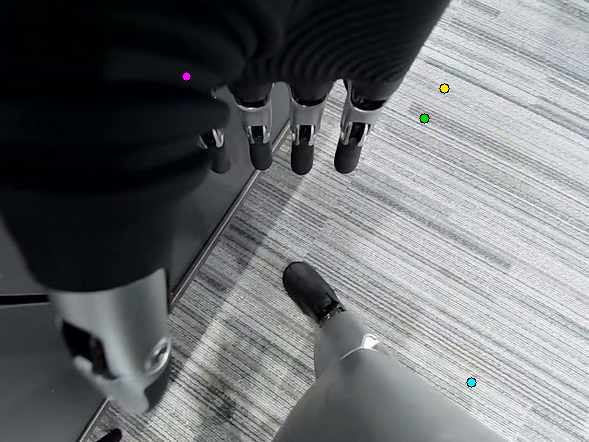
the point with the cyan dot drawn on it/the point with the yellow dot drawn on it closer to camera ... The point with the cyan dot drawn on it.
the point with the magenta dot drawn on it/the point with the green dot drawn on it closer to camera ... The point with the magenta dot drawn on it.
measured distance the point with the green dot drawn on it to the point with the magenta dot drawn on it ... 27.1 inches.
